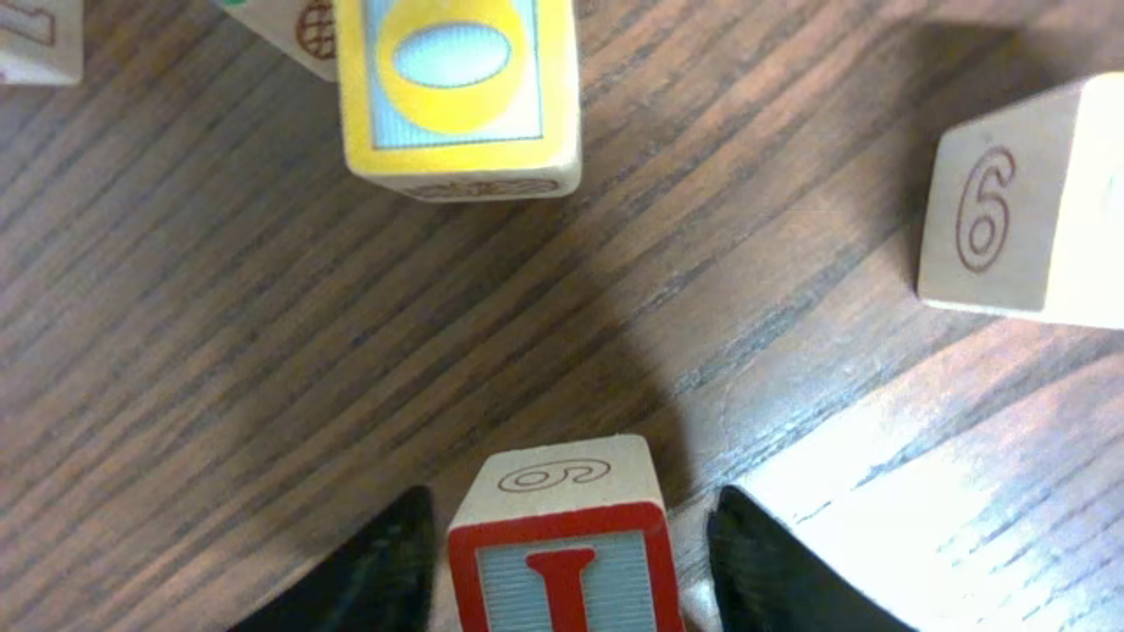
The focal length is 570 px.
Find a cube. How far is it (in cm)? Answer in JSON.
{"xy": [559, 543], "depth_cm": 7.4}
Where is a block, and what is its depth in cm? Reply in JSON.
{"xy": [1024, 220], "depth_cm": 7.5}
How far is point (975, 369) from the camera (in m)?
0.10
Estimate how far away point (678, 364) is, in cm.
10.3
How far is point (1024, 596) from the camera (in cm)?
10.4
